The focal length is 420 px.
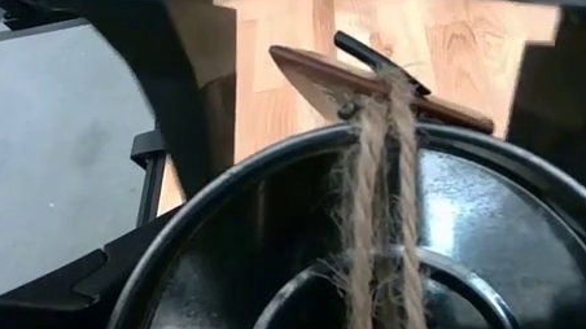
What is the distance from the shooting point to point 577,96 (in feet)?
0.324

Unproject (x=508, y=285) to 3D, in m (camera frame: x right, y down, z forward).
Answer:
(0.037, 0.021, 0.072)

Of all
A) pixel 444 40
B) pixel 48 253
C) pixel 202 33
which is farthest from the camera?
pixel 48 253

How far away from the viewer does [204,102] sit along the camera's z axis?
4.14 inches

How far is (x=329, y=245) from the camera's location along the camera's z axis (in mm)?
76

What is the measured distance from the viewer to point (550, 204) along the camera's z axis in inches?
2.75

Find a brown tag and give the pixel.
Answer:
(453, 113)

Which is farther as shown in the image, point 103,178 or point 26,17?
point 103,178

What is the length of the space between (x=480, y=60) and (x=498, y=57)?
0.056 ft

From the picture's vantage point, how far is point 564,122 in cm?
10.0

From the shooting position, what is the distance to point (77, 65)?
6.059ft

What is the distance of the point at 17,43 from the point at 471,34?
225.7 centimetres

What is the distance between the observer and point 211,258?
0.077m

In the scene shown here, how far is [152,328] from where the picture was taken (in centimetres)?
7.5

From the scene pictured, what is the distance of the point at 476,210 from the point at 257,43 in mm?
441

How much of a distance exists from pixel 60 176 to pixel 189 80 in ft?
5.536

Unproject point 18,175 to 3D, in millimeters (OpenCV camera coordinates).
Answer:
(-1033, 40, 1616)

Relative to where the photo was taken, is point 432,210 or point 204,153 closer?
point 432,210
